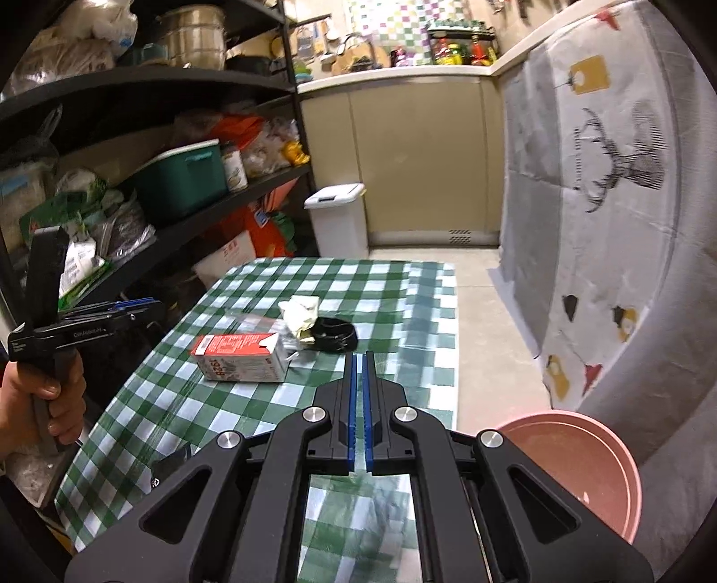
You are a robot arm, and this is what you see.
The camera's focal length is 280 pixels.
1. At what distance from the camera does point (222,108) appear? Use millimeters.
about 771mm
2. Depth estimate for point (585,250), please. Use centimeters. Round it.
about 37cm
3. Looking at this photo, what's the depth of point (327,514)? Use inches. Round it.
about 7in
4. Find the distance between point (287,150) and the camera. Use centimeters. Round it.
about 102cm
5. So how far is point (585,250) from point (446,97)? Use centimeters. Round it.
about 84cm
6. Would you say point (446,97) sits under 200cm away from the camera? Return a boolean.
true
